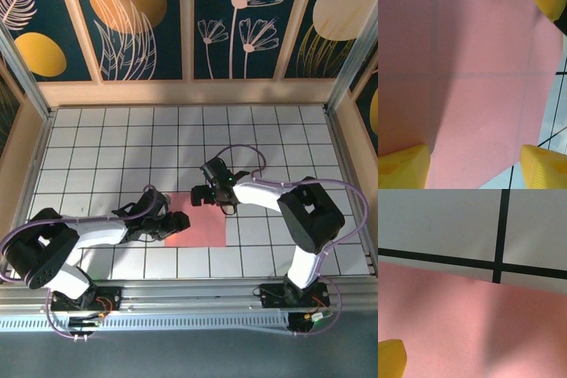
**Question:** How much further along its pointing direction must the tool tip go to reach the level of the paper at pixel 489,328? Reply in plain English.
**Answer:** The paper at pixel 489,328 lies ahead of the gripper tips, along the gripper axis, by 1.2 centimetres.

**Question:** Relative to the gripper's current aim, how far over and up or down is the paper at pixel 489,328? Reply in plain English.
**Answer:** Centering the claw on the paper at pixel 489,328 means moving it 0.7 centimetres left and 0.1 centimetres up.

